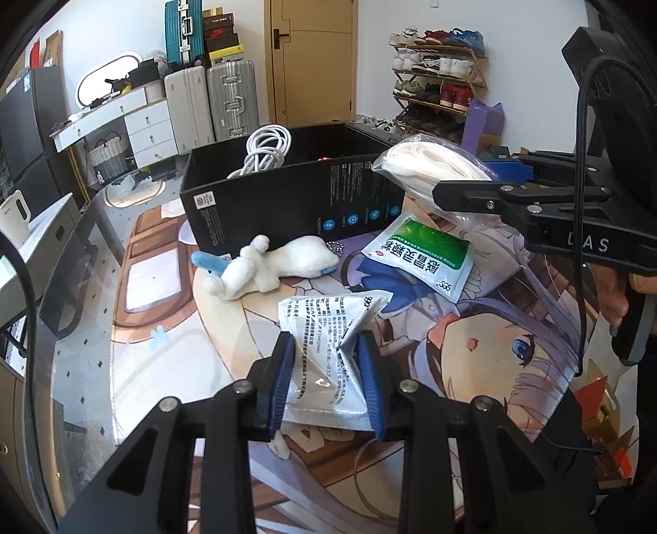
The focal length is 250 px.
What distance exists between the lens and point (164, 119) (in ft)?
4.11

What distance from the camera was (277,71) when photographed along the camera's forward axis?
1.72m

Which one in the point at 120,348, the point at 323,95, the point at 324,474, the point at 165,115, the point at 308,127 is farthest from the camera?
the point at 323,95

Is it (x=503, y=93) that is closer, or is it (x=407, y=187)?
(x=407, y=187)

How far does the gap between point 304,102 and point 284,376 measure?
2620 millimetres

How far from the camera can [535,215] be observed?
0.239 feet

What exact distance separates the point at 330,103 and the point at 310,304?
268.9 cm

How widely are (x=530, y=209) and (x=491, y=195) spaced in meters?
0.03

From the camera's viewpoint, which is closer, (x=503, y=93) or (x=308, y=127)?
(x=308, y=127)

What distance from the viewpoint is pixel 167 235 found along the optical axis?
8.88 inches

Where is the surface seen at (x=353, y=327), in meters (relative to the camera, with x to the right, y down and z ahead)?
(0.012, 0.026, 0.119)

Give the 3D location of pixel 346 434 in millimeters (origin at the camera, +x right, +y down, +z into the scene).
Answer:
(10, 81, 107)

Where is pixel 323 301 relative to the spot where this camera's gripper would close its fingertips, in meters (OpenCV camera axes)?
(-0.002, -0.020, 0.005)

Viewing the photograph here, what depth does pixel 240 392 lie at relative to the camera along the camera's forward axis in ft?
0.23

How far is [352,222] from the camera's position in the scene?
0.20 m

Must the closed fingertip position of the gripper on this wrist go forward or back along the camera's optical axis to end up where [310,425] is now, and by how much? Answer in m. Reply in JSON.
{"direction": "back", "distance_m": 0.019}

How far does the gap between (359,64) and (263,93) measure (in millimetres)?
1039

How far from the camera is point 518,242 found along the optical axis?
0.22 metres

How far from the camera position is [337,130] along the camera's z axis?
0.26m

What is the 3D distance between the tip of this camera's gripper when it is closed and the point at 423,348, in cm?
6.2

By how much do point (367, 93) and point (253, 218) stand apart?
8.579 feet

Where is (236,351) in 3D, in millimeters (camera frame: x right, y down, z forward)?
(-55, 47, 140)

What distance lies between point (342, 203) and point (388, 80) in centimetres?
234.2

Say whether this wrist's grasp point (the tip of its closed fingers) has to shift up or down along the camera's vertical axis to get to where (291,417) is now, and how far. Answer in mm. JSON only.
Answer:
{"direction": "down", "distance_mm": 37}

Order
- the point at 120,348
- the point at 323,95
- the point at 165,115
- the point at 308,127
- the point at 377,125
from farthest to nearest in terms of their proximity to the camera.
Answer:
the point at 323,95
the point at 377,125
the point at 165,115
the point at 308,127
the point at 120,348

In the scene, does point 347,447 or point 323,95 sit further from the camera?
point 323,95

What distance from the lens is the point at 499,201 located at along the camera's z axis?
10.2 cm
